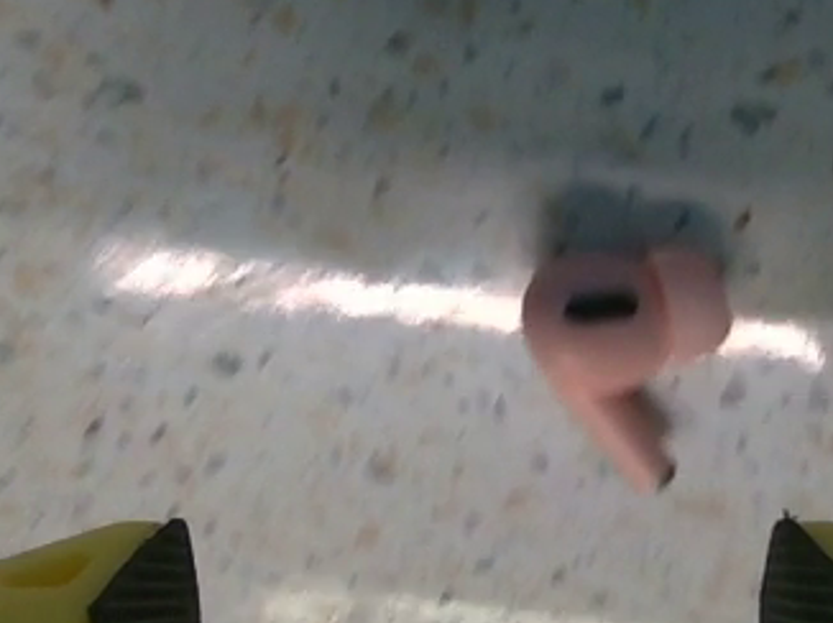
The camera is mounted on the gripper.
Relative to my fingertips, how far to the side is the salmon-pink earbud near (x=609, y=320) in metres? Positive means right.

+0.014

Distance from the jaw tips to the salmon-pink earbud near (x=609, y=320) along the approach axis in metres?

0.021

